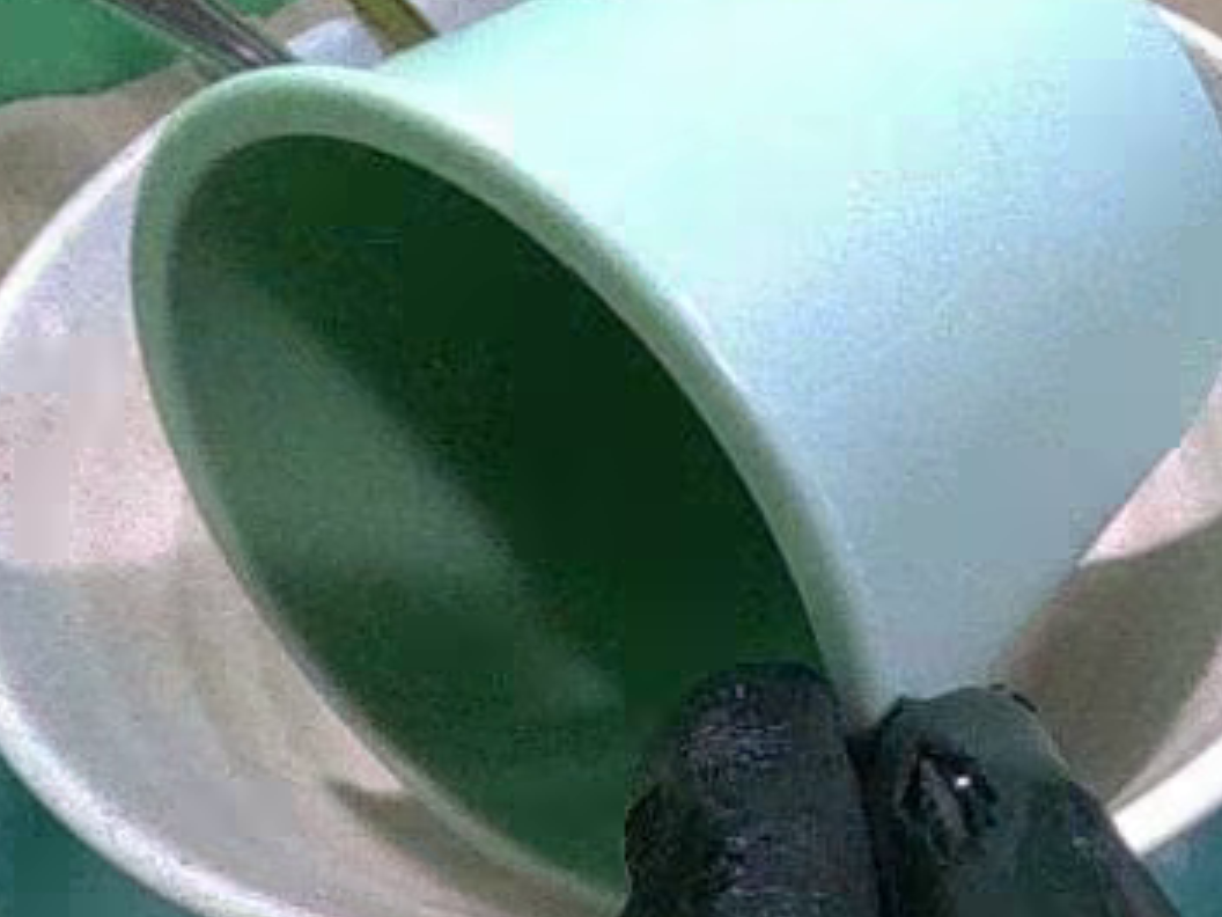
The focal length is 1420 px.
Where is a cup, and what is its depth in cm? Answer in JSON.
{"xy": [748, 300], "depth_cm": 9.3}
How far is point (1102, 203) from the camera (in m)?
0.118
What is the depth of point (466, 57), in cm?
10.2
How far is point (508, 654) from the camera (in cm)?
15.3
